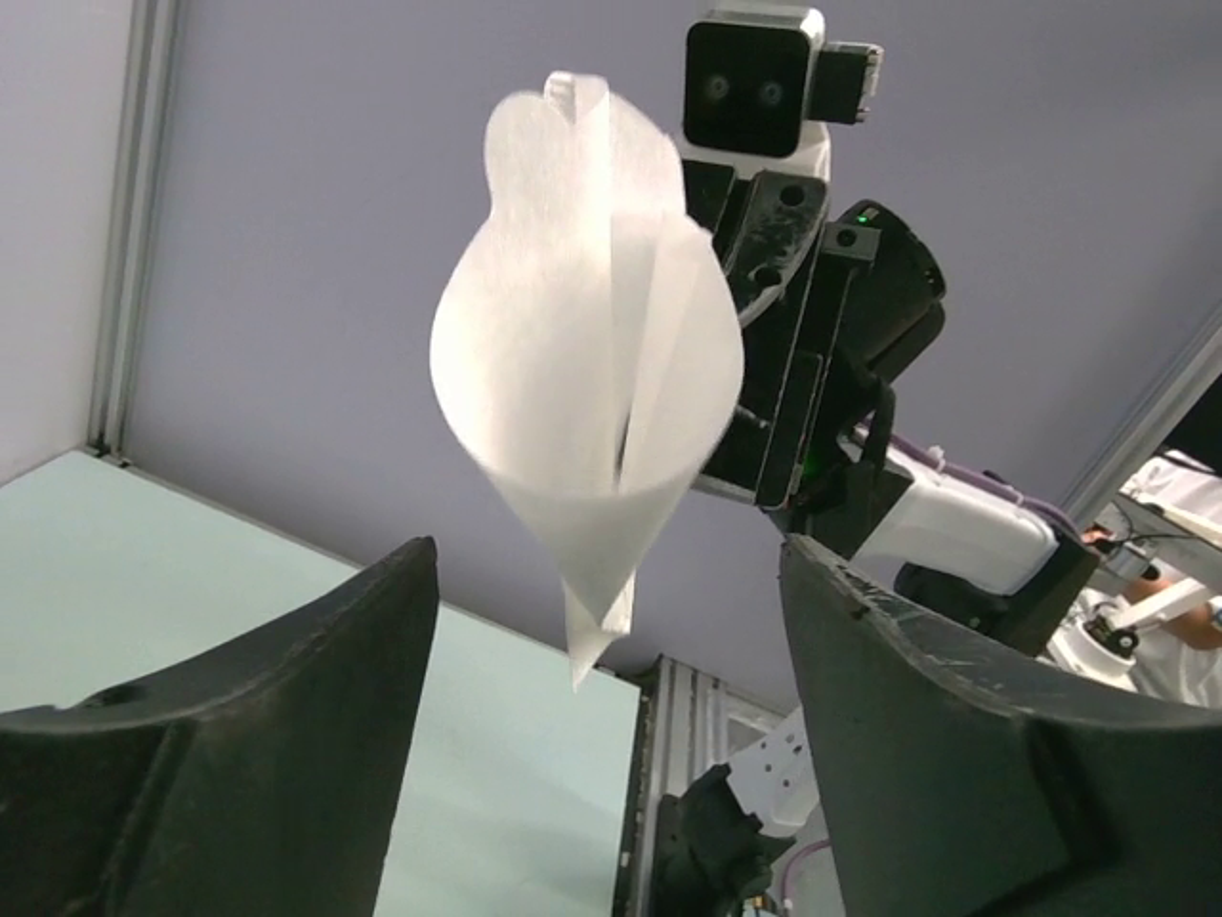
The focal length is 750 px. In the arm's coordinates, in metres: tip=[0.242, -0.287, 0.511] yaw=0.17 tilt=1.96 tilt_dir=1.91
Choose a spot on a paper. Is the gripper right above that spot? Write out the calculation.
Paper: pixel (587, 348)
Spot straight below the gripper: below the image
Offset right in the image ≈ -0.020 m
Offset up in the image ≈ -0.008 m, ignoring height (the point only appears above the landing spot because of the viewpoint)
Image right, in the arm's axes = (cos(yaw), sin(yaw)) = (cos(0.17), sin(0.17)) = (0.986, 0.169)
Image up, in the arm's axes = (-sin(yaw), cos(yaw)) = (-0.169, 0.986)
Move = offset right × image right + offset up × image up = -0.020 × (0.986, 0.169) + (-0.008) × (-0.169, 0.986) = (-0.018, -0.011) m
Goal = tip + move = (0.242, -0.287) + (-0.018, -0.011) = (0.224, -0.298) m
Distance to move = √((-0.018)² + (-0.011)²) = 0.021 m
Lined up (within 0.02 m)? 0.021 ≥ 0.02, so no
